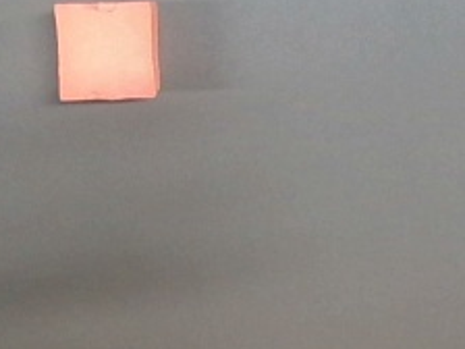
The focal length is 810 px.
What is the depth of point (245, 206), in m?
0.601
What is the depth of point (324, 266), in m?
0.615
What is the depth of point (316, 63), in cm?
57.0
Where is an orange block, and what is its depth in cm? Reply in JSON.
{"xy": [104, 38], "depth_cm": 50.9}
